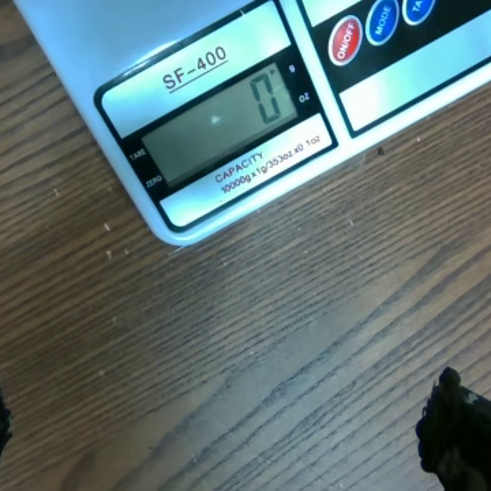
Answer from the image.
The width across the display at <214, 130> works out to 2.0 cm.
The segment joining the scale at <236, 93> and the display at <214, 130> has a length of 1.4 cm.
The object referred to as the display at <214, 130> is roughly 5.1 cm long.
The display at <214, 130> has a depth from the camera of 15.1 cm.
